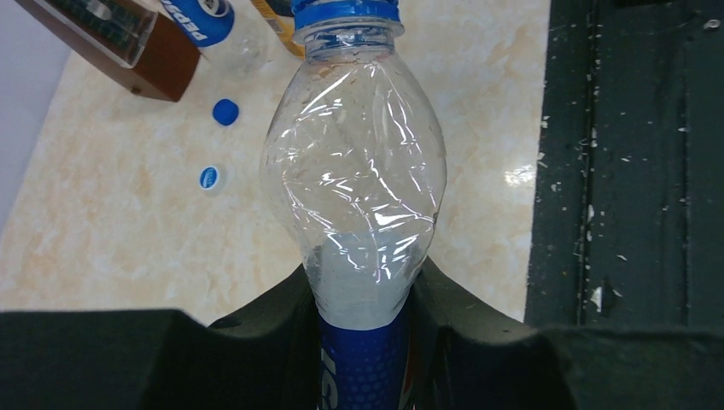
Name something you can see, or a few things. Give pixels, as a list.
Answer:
- clear bottle [354, 171]

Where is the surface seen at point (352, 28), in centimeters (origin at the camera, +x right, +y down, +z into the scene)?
(-0.4, -4.6, 9.6)

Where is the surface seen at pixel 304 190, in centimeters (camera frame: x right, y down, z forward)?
(-1.6, -0.4, 9.1)

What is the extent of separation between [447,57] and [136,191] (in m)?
0.406

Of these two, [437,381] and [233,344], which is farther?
[437,381]

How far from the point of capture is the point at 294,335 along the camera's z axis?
0.075 meters

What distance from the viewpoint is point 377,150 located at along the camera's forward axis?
0.091 meters

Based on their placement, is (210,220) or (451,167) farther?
(210,220)

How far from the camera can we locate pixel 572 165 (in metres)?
0.303

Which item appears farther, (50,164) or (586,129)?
(50,164)

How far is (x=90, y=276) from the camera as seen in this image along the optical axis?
451mm

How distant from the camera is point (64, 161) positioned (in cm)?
52.6

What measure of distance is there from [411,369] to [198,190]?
1.263 ft

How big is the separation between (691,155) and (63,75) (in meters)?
0.809

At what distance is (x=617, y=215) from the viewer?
281mm

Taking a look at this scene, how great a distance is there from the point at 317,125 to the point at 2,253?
0.667 meters

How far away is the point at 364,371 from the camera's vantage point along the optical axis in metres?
0.100

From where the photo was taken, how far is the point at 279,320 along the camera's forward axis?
0.245ft
